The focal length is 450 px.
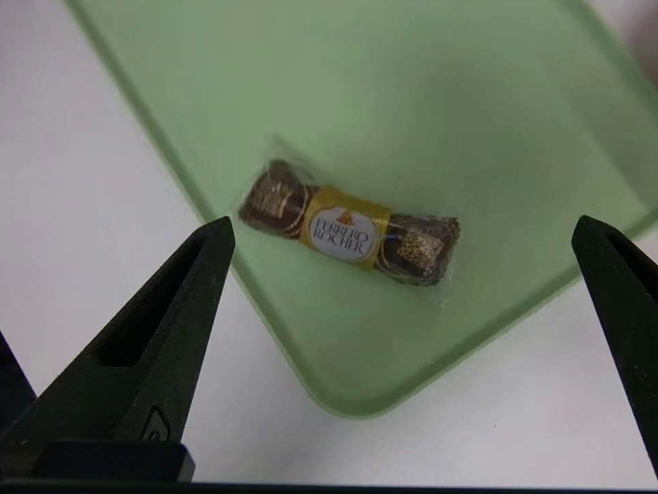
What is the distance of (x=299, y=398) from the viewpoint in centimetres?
26.2

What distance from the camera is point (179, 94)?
289 mm

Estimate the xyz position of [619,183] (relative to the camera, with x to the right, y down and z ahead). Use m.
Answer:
(0.176, -0.038, 0.255)

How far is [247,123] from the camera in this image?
0.923 feet

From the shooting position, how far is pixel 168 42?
0.29m

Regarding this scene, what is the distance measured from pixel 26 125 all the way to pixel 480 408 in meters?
0.33

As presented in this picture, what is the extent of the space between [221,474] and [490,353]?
0.17 metres

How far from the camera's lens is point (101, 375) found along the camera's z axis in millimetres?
72

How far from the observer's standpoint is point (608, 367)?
246 millimetres

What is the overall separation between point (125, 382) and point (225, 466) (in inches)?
8.67

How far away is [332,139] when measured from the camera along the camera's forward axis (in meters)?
0.28

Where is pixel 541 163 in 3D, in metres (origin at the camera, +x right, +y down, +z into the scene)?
(0.129, -0.051, 0.260)

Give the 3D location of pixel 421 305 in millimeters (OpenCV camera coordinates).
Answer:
(55, 34, 258)

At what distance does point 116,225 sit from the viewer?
11.24 inches

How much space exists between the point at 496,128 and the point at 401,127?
5.8 cm

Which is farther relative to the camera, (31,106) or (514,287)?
(31,106)

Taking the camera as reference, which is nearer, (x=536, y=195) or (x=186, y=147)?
(x=536, y=195)

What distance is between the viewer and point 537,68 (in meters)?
0.27

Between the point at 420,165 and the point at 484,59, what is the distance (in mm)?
80

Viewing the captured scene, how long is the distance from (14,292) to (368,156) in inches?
9.18
